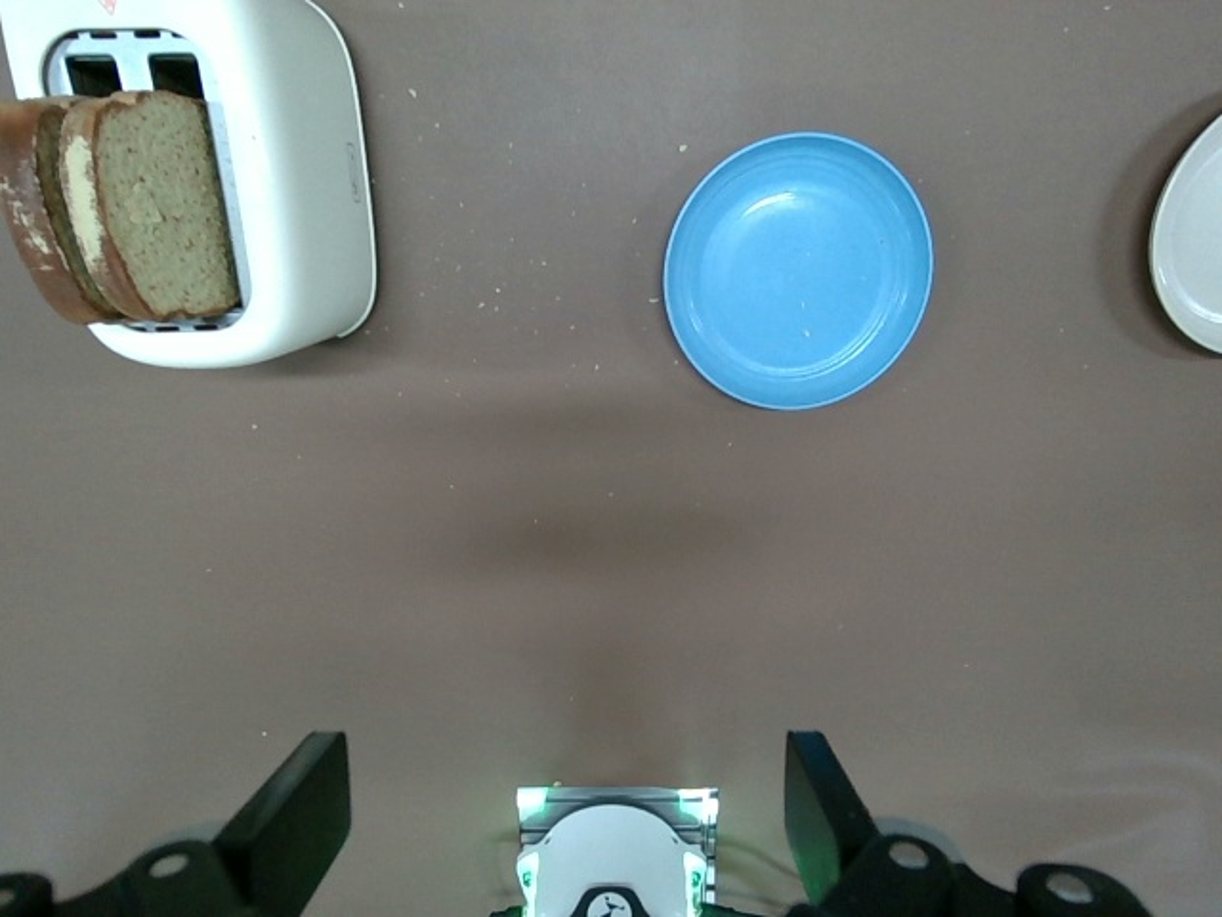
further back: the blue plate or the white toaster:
The blue plate
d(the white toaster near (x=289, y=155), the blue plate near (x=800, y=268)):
355 millimetres
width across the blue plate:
199 millimetres
